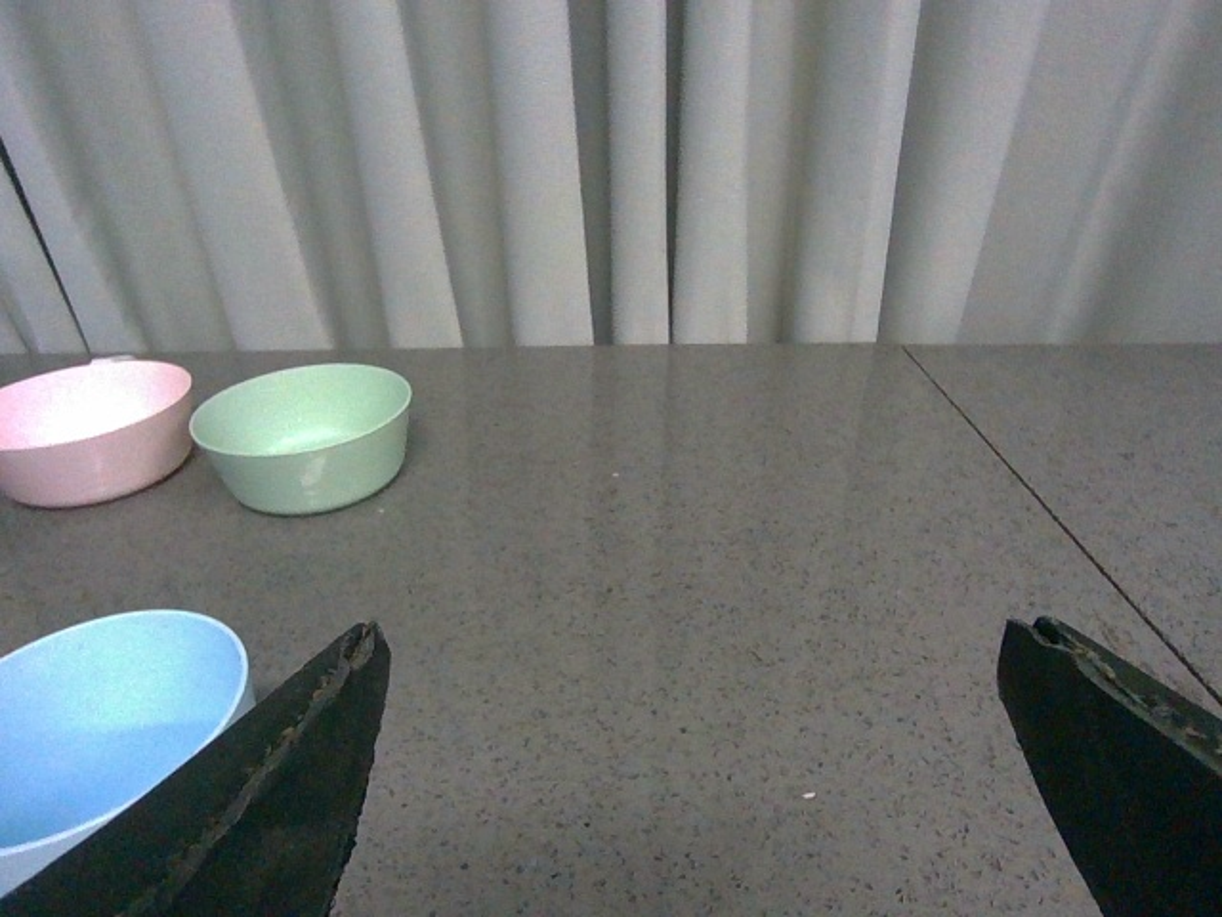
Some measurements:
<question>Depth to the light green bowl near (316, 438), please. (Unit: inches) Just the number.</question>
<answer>18.8</answer>
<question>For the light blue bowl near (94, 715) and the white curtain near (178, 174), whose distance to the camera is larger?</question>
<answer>white curtain</answer>
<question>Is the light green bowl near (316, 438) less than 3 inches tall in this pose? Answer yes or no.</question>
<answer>yes</answer>
